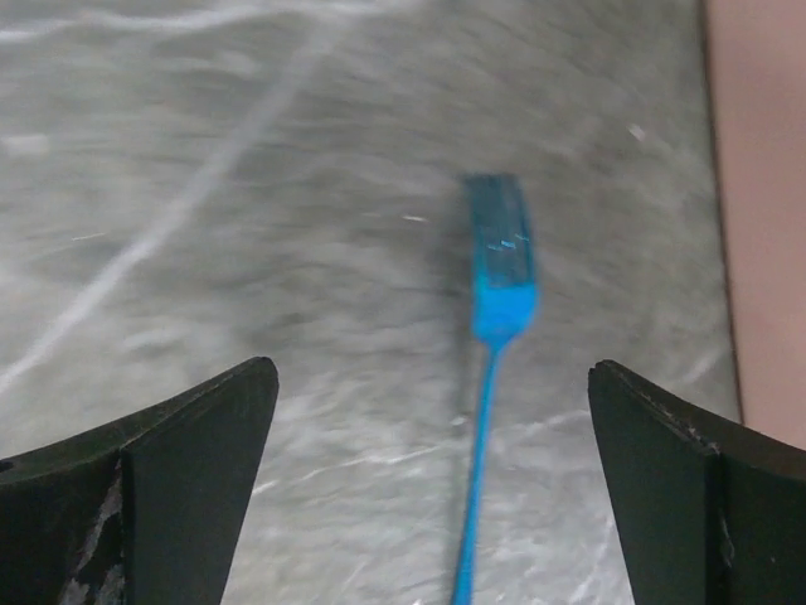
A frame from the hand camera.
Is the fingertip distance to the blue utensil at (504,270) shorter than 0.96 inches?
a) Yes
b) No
b)
